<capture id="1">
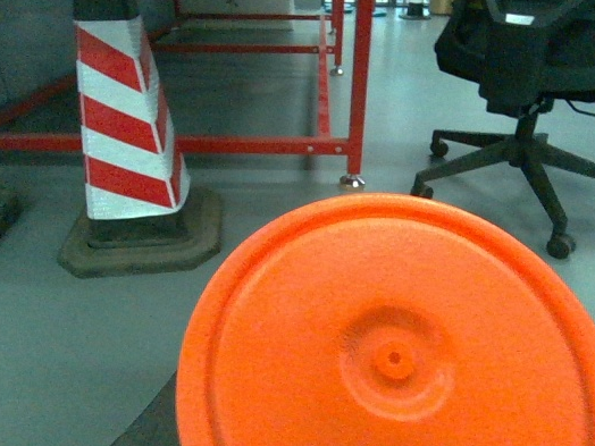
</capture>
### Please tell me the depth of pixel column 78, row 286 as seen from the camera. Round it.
About 1.00 meters.

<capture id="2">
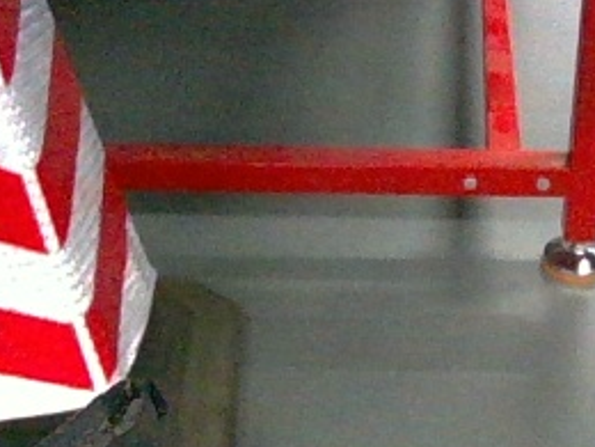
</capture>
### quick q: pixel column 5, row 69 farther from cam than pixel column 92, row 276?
nope

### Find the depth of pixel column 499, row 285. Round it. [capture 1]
Its depth is about 0.06 meters.

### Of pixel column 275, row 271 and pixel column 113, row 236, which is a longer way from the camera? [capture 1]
pixel column 113, row 236

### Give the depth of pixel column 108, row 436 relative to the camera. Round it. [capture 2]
The depth is 0.10 meters.

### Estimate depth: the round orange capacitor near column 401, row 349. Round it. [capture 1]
I'd say 0.06 meters.

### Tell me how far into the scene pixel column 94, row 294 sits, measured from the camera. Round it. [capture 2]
I'd say 0.79 meters.

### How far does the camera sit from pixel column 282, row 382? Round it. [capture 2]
Depth: 0.95 meters.

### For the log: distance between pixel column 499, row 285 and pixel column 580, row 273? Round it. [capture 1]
Estimated: 1.16 meters.

